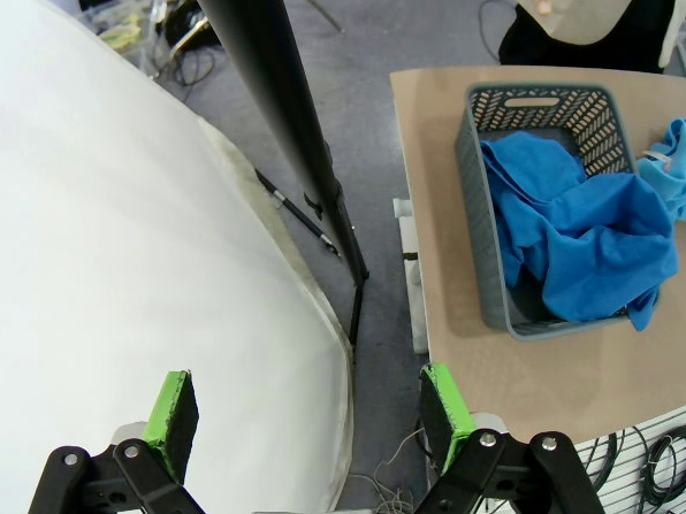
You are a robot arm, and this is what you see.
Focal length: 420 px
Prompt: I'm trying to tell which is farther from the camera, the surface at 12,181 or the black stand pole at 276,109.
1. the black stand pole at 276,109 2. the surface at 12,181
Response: 2

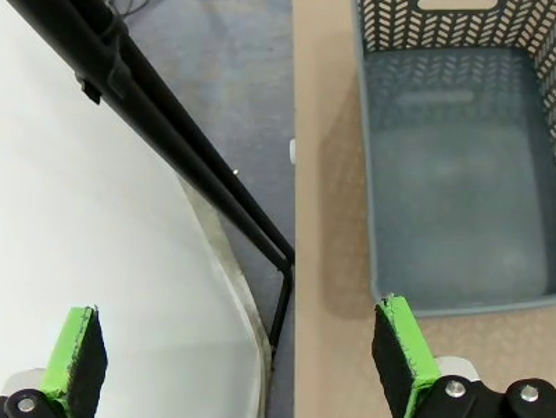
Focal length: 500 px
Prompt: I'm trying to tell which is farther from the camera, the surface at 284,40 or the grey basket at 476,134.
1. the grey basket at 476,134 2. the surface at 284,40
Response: 2

